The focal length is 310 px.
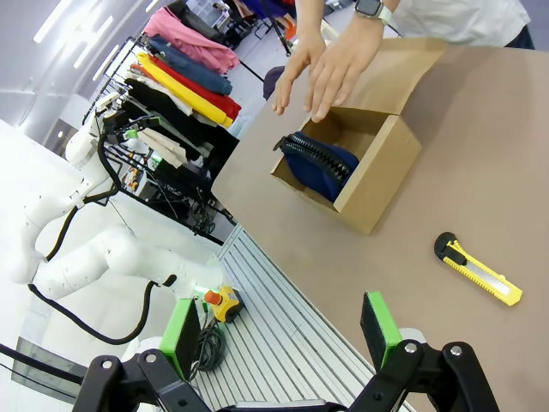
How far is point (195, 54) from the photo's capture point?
6.083 feet

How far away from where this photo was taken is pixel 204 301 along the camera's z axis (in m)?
0.92

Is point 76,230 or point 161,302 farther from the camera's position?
point 161,302

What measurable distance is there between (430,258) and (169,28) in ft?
6.70

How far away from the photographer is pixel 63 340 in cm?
178.8

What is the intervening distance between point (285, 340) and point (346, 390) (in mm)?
213

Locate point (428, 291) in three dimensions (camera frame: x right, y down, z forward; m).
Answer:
(0.205, 0.105, 0.371)

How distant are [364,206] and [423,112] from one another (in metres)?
0.23

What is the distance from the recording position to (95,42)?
164.12 inches

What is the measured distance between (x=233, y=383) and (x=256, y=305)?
229 mm

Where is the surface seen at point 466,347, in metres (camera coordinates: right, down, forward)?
(0.067, 0.047, 0.088)

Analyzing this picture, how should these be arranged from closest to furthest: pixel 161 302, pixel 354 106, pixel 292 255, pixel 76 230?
pixel 354 106 → pixel 292 255 → pixel 76 230 → pixel 161 302

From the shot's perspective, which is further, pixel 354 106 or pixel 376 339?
pixel 354 106

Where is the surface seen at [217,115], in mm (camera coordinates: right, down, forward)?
(-365, -615, 1881)

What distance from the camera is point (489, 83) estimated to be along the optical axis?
16.22 inches

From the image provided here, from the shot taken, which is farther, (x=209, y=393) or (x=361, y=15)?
(x=209, y=393)

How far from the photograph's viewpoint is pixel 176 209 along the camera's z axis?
3.38m

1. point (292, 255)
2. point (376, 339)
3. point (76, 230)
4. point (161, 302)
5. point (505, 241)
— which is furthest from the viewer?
point (161, 302)

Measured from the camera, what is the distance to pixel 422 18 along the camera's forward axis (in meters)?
0.55

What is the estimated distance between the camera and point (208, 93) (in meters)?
1.84

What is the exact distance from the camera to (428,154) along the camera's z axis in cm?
46.5

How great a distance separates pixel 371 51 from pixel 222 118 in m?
1.61

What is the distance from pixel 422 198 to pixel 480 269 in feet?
0.51
